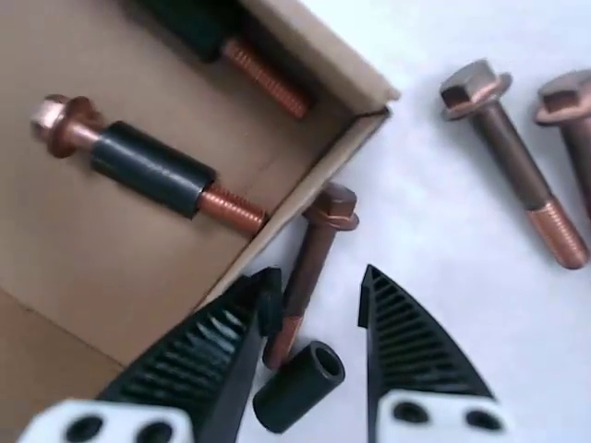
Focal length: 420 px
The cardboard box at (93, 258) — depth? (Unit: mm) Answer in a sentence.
In camera coordinates, the cardboard box at (93, 258) has a depth of 167 millimetres.
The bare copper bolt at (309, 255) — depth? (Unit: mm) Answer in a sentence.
In camera coordinates, the bare copper bolt at (309, 255) has a depth of 147 millimetres.
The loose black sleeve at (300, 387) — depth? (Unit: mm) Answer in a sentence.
In camera coordinates, the loose black sleeve at (300, 387) has a depth of 161 millimetres.
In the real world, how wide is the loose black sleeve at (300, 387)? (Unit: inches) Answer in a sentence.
The physical width of the loose black sleeve at (300, 387) comes out to 0.8 inches.
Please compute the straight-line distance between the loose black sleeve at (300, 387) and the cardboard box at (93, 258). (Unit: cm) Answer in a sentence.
The 3D distance between the loose black sleeve at (300, 387) and the cardboard box at (93, 258) comes to 9.6 centimetres.
